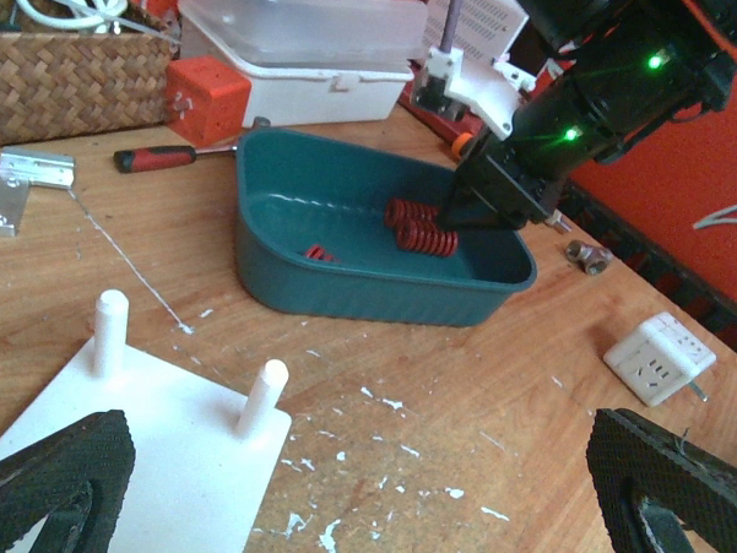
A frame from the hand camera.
(1) In this picture, how far from the camera is the tray at (x=310, y=190), in mm? Roughly is fine. Tell me briefly.
Solution: The tray at (x=310, y=190) is at a depth of 441 millimetres.
(2) How far is the metal bracket at (x=23, y=167) in front of your fingers, counting only the direction they point, in mm? Roughly is fine. Answer in a sentence.
Solution: Looking down the gripper's axis, the fingertips are behind the metal bracket at (x=23, y=167) by 257 millimetres.
(3) From fingertips to the white socket block at (x=661, y=357), what's the distance, in mm? Roughly is fine. Answer in a sentence.
Solution: The distance from the fingertips to the white socket block at (x=661, y=357) is 400 millimetres.
(4) Is 200 millimetres more than the distance from the fingertips to the screwdriver at (x=157, y=157)?
Solution: No.
(5) Left or right: where is the tray at (x=310, y=190) relative to the jaws? Tell me briefly.
Solution: The tray at (x=310, y=190) lies to the gripper's left.
(6) how far is the large red spring at (x=416, y=234) away from the gripper tips
Use mm. Roughly is fine. Answer in a sentence.
Solution: The gap from the gripper tips to the large red spring at (x=416, y=234) is around 347 millimetres.
